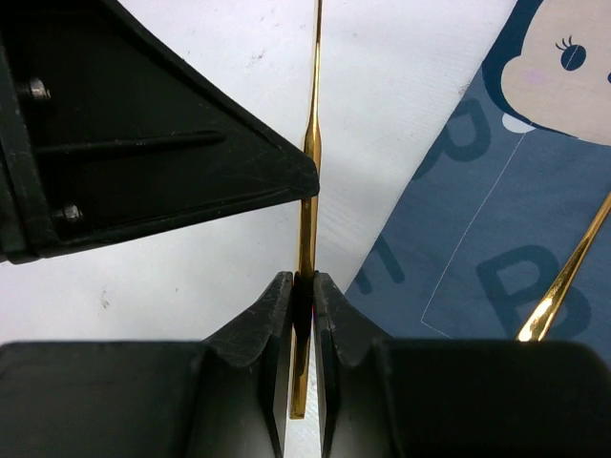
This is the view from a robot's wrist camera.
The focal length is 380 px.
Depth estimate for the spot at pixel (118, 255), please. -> 14.2 inches
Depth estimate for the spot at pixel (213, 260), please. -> 12.3 inches
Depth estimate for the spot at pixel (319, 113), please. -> 12.1 inches
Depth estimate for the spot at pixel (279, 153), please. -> 4.8 inches
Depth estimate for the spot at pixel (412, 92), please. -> 10.9 inches
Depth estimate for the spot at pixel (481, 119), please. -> 9.8 inches
